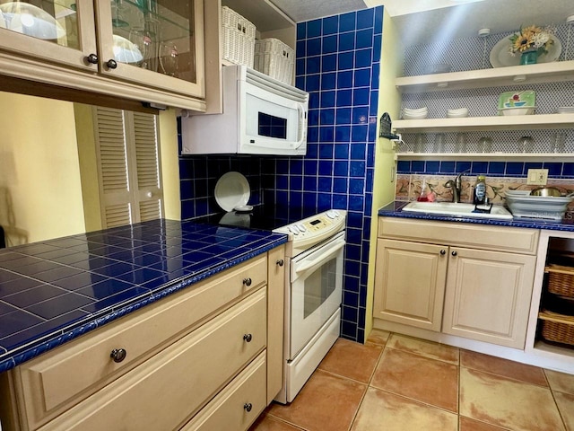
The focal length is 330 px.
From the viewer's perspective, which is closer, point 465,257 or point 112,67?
point 112,67

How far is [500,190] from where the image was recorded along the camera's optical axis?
91.4 inches

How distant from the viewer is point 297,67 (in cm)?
215

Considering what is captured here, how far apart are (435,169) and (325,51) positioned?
46.3 inches

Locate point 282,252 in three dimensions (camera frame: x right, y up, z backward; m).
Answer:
(-0.02, -0.16, -1.48)

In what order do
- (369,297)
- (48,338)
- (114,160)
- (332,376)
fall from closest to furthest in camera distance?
(48,338) → (114,160) → (332,376) → (369,297)

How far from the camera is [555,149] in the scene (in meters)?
2.12

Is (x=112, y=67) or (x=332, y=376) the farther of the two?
(x=332, y=376)

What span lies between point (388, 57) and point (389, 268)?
1.32 m

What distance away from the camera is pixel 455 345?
2.15 metres

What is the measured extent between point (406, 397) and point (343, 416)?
1.21 ft

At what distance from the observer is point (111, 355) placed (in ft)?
2.53

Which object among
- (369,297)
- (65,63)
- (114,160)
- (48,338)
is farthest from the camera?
(369,297)

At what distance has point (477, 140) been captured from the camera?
2340 mm

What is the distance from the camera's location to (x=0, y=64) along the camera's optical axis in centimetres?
84

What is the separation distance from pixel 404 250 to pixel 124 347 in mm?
1752

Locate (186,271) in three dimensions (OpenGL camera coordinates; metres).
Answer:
(-0.30, -0.17, -0.99)

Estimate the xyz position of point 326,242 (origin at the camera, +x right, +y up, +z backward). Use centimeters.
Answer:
(21, -15, -182)

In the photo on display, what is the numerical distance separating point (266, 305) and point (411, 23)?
1889 millimetres

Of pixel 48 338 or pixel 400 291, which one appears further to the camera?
pixel 400 291

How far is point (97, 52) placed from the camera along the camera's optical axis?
1020 millimetres

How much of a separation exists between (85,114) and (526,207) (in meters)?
2.30

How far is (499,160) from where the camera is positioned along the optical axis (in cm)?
228
